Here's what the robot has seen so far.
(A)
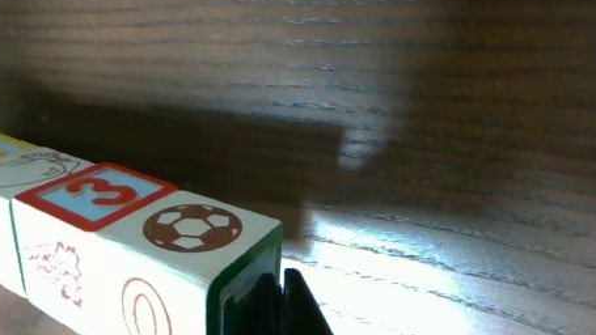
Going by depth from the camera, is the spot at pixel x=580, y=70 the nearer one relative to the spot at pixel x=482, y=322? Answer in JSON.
{"result": true}
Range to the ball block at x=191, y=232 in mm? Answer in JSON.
{"result_mm": 93}
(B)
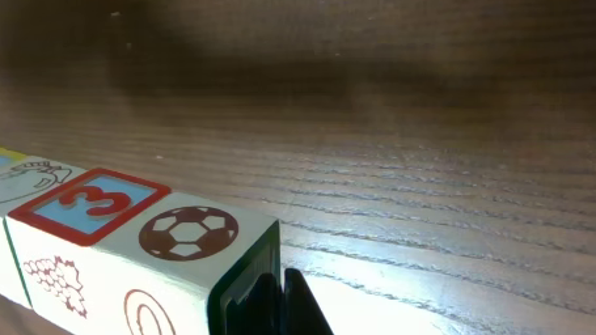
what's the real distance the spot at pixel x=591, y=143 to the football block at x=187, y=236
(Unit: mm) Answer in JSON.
{"result_mm": 130}
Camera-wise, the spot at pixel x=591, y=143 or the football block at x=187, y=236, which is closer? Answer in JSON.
{"result": "football block at x=187, y=236"}
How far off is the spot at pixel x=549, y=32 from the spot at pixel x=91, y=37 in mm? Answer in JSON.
{"result_mm": 203}
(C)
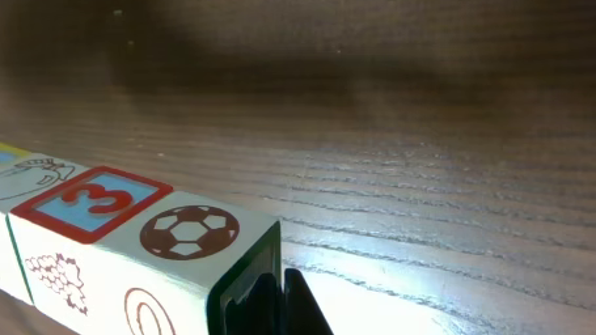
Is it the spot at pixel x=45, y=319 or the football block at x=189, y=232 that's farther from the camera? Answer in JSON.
{"result": "spot at pixel x=45, y=319"}
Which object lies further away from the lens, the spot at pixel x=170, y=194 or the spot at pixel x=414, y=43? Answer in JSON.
{"result": "spot at pixel x=414, y=43"}
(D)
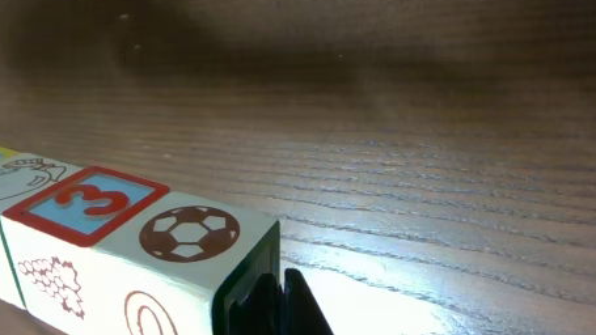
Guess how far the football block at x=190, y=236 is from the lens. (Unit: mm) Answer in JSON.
{"result_mm": 96}
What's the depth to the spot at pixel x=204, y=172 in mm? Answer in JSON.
{"result_mm": 203}
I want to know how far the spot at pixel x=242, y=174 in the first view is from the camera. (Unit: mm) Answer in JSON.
{"result_mm": 121}
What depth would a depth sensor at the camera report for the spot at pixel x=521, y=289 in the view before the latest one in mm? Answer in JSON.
{"result_mm": 155}
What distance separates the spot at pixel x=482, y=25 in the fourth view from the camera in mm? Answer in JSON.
{"result_mm": 155}
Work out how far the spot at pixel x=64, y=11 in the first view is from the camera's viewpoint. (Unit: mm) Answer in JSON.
{"result_mm": 125}
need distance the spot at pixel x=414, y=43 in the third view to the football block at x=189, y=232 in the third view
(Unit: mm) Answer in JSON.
{"result_mm": 110}
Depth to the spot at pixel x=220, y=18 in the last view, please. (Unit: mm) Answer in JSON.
{"result_mm": 191}
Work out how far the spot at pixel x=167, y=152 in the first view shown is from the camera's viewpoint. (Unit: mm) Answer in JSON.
{"result_mm": 127}
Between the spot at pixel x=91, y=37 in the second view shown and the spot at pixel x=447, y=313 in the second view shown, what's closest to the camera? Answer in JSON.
{"result": "spot at pixel x=447, y=313 in the second view shown"}
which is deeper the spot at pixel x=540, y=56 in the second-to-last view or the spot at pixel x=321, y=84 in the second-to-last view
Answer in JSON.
{"result": "spot at pixel x=321, y=84 in the second-to-last view"}
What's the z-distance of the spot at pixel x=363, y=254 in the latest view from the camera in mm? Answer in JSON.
{"result_mm": 180}
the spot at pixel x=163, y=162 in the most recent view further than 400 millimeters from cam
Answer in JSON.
{"result": false}
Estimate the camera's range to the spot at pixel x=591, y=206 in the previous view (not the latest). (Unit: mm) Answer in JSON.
{"result_mm": 145}
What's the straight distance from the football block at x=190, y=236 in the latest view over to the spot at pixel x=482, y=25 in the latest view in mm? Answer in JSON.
{"result_mm": 127}
